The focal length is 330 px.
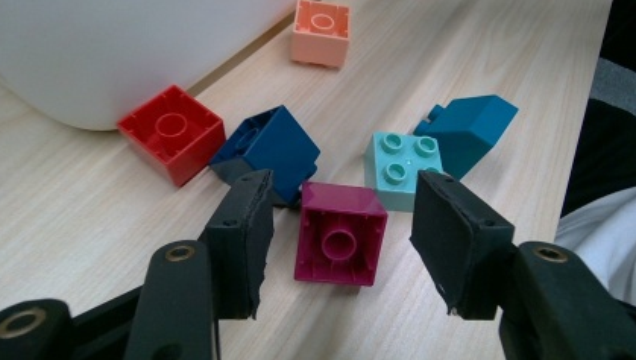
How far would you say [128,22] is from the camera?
0.381 feet

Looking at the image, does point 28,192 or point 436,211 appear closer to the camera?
point 436,211

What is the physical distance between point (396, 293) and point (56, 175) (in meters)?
0.158

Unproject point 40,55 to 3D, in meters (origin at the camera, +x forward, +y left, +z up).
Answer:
(0.109, 0.093, 0.042)

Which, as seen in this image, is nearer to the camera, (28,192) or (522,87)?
(28,192)

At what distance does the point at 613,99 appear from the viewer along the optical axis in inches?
45.85

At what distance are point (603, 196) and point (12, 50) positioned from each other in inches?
13.29

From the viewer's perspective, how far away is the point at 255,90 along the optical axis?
18.5 centimetres

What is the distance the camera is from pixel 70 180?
14.5cm

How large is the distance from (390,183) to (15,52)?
5.58 inches

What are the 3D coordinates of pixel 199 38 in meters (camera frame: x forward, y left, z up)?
(0.151, 0.054, 0.065)

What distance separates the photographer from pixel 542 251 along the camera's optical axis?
67mm

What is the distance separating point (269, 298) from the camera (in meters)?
0.131

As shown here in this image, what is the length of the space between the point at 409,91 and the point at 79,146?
17.7 cm

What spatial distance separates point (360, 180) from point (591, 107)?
0.269 metres

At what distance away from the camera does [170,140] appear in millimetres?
140

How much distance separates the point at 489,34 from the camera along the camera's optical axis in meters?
0.239

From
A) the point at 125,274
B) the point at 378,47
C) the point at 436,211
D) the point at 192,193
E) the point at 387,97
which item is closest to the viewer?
the point at 436,211

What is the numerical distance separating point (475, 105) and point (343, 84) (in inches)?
2.90

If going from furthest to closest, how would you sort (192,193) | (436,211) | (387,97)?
(387,97)
(192,193)
(436,211)

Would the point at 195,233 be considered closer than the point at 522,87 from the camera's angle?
Yes

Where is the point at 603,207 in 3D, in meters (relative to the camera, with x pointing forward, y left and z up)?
(0.224, -0.196, -0.019)

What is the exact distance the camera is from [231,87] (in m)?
0.183
